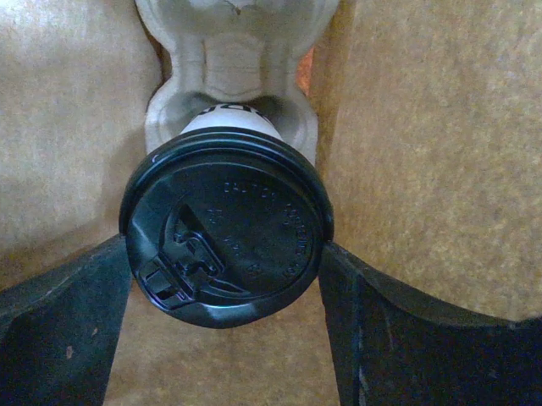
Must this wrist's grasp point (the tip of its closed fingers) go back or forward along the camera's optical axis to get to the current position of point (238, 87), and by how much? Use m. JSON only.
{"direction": "forward", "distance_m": 0.038}

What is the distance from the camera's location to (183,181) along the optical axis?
127mm

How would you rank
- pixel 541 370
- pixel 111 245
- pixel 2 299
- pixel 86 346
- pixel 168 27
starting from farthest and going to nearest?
1. pixel 168 27
2. pixel 111 245
3. pixel 86 346
4. pixel 2 299
5. pixel 541 370

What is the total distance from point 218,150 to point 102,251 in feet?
0.175

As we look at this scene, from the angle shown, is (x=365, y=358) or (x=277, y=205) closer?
(x=365, y=358)

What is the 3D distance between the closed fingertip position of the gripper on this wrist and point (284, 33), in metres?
0.104

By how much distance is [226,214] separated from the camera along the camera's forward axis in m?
0.133

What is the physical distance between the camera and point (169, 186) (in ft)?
0.416

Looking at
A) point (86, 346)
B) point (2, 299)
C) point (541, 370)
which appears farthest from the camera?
point (86, 346)

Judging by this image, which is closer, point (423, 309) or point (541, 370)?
point (541, 370)

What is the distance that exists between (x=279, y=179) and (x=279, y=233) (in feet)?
0.069

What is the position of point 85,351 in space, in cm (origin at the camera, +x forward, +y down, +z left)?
(9.9, 4.2, 5.3)

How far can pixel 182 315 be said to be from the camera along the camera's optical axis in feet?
0.481

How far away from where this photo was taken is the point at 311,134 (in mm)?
206

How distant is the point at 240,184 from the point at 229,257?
0.098 feet

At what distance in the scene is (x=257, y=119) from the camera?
6.48 inches

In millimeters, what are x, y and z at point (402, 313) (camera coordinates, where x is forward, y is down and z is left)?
(74, 22, -26)

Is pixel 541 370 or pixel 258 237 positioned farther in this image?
pixel 258 237

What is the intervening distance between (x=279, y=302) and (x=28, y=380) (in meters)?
0.093

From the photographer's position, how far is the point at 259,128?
15.1 cm

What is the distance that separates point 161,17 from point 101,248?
0.111 meters

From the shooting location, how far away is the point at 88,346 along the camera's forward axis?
0.329 feet

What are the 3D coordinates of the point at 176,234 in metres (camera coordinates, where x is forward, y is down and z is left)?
(0.133, 0.012, 0.035)

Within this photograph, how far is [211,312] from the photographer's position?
147 mm

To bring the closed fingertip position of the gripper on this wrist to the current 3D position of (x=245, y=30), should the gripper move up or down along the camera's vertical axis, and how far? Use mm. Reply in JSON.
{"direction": "up", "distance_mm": 100}

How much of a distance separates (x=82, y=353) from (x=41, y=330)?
25 millimetres

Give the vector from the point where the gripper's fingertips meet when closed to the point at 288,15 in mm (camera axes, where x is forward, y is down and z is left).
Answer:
(22, -105, -27)
